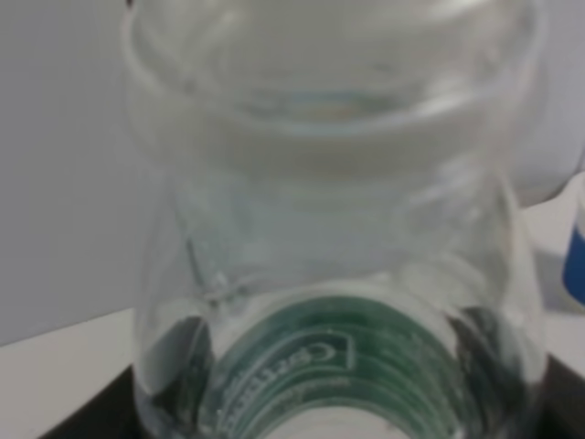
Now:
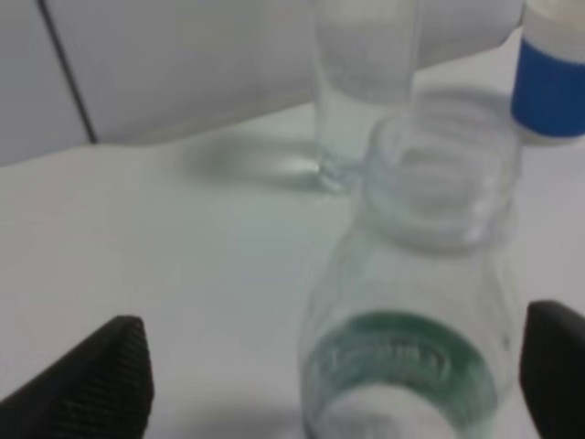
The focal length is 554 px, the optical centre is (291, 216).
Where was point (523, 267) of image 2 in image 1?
out of view
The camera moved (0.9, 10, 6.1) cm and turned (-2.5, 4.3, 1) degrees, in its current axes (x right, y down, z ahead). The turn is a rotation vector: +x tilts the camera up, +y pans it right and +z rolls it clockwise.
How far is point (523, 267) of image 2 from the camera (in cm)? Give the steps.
Same point in image 1: out of view, so can't triangulate
Depth ≈ 29.7 cm
